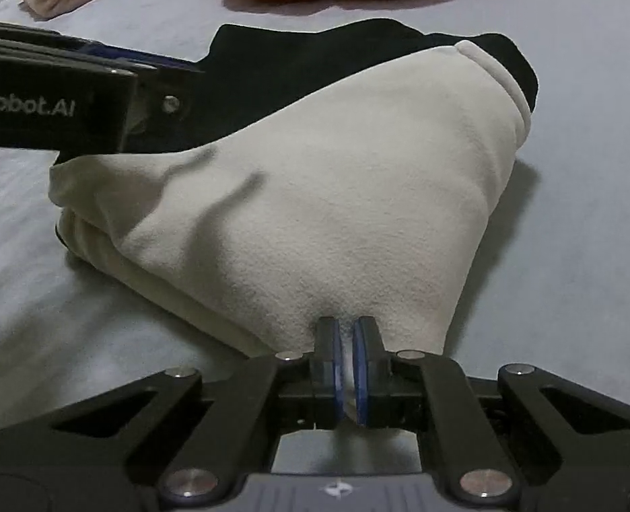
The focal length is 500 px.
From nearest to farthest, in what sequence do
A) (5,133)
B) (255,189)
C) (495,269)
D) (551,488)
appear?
(551,488), (5,133), (255,189), (495,269)

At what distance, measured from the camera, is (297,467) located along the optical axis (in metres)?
0.155

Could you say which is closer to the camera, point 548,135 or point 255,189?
point 255,189

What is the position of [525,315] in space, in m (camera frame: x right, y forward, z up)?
(0.083, 0.186, -0.024)

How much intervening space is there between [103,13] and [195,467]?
68.0cm

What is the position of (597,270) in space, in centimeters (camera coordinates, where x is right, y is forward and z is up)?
(12.3, 19.5, -0.8)

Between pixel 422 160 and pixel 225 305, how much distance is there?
0.083 metres

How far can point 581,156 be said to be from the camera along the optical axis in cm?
25.1

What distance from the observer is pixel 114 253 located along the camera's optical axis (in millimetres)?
213

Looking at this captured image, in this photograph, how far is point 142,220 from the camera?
17.8 centimetres

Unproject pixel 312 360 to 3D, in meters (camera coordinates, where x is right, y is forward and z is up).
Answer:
(-0.001, 0.109, -0.023)

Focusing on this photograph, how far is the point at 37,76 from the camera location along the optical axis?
8.7cm

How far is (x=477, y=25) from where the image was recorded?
39.1 centimetres

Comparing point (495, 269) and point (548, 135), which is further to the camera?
point (548, 135)

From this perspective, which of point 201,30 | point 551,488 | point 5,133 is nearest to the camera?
point 551,488

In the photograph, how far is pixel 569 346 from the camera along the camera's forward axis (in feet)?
0.566

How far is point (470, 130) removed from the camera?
0.177 meters

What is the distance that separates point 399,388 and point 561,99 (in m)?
0.277

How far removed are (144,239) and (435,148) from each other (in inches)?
4.30

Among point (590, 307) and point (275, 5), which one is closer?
point (590, 307)

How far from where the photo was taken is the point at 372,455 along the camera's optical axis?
0.154m

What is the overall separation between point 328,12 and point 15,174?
31.8cm
